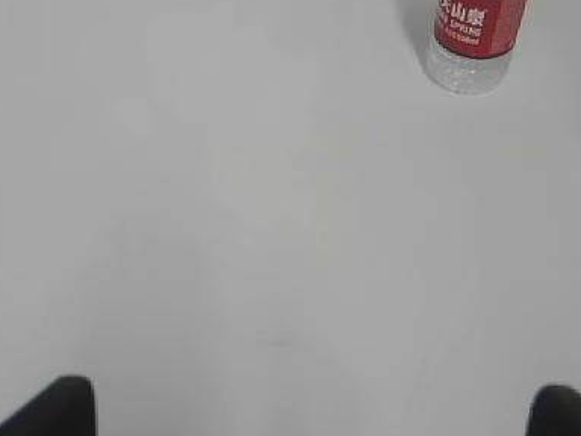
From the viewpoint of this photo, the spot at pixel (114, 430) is 39 cm away.
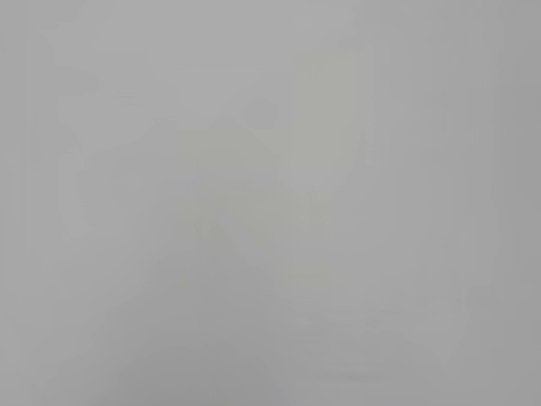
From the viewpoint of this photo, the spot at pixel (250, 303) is 45 cm away.
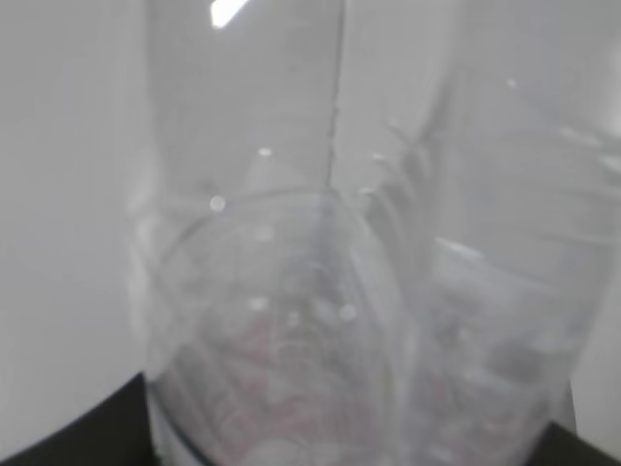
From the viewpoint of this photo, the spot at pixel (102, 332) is 26 cm away.
